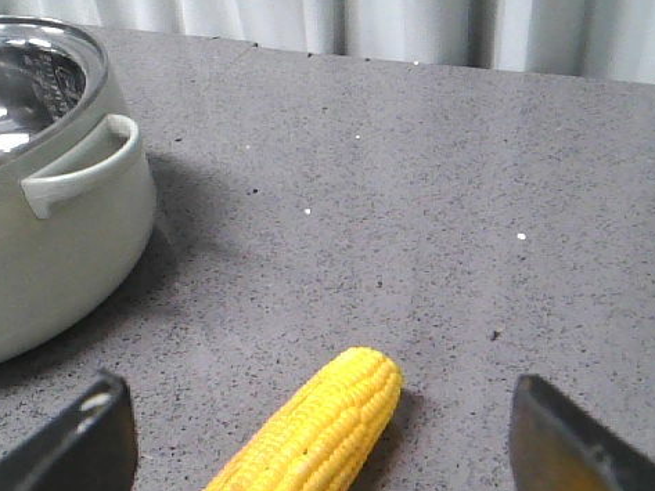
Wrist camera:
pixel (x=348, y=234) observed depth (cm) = 47
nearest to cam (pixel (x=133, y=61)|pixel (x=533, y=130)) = pixel (x=533, y=130)
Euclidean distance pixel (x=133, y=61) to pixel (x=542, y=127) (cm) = 43
